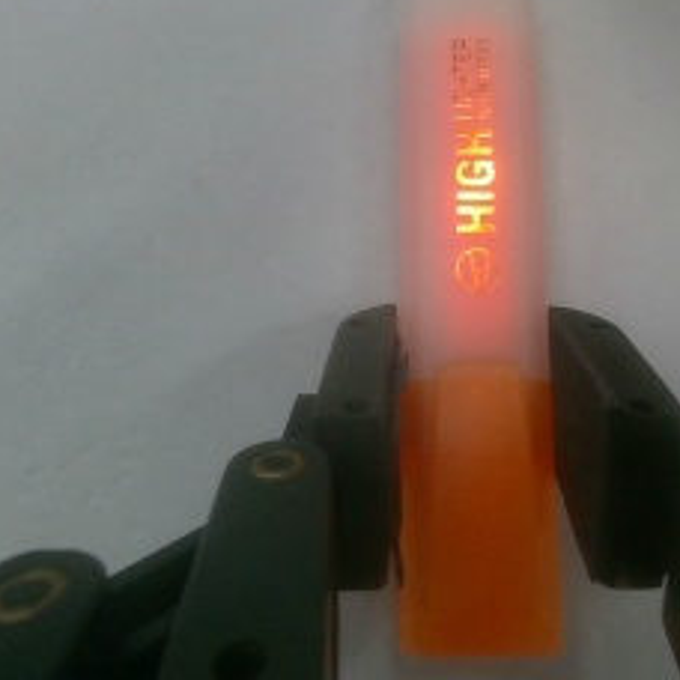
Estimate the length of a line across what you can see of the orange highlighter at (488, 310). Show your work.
Physical size: about 2.0 cm
Edge pixels: (401, 310), (544, 310)
Size in the image = 544 - 401 = 143 px
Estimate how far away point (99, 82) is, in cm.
12.4
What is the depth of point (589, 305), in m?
0.117
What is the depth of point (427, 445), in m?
0.081
